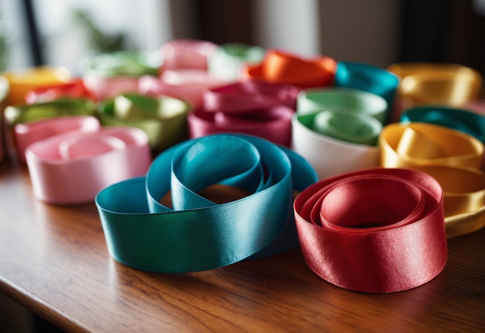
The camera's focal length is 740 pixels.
the red ribbon at x=374, y=229-the yellow ribbon at x=436, y=84 closer to camera ... the red ribbon
length of the magenta ribbon at x=246, y=111 ... 79 millimeters
max dimension of the satin ribbon at x=200, y=216 ... 123 millimeters
